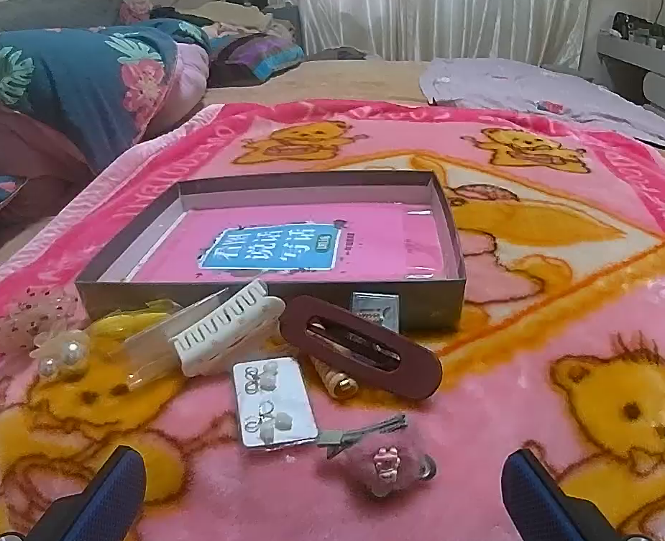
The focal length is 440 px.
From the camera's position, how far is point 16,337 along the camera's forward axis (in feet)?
0.954

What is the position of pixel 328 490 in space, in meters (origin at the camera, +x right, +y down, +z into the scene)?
(-0.001, 0.111, 0.204)

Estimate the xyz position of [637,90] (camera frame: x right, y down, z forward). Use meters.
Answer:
(1.885, -1.202, 2.112)

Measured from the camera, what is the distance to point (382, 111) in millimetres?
835

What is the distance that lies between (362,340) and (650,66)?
2647 millimetres

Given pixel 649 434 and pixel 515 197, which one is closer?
pixel 649 434

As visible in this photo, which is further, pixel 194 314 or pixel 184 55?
pixel 184 55

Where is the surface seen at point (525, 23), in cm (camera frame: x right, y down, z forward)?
(124.5, -165.5, 236.0)

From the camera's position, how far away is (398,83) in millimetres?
1221

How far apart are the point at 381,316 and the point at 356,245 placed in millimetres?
136

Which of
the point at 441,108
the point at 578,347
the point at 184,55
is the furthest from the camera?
the point at 184,55

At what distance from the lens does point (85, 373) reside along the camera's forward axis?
0.277 meters

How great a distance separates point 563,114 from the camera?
2.835 ft

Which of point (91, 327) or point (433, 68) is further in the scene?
point (433, 68)

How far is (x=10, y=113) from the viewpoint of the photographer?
1.750ft

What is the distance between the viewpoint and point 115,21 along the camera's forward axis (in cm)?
175.7

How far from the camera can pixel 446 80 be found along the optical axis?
115.2cm

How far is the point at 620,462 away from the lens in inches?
7.77

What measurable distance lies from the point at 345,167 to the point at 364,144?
0.113m

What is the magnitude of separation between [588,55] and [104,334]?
326.6 cm

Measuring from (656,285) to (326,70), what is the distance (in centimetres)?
141.7

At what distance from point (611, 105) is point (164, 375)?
53.67 inches

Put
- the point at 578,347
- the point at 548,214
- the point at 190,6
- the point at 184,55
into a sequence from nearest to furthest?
the point at 578,347
the point at 548,214
the point at 184,55
the point at 190,6
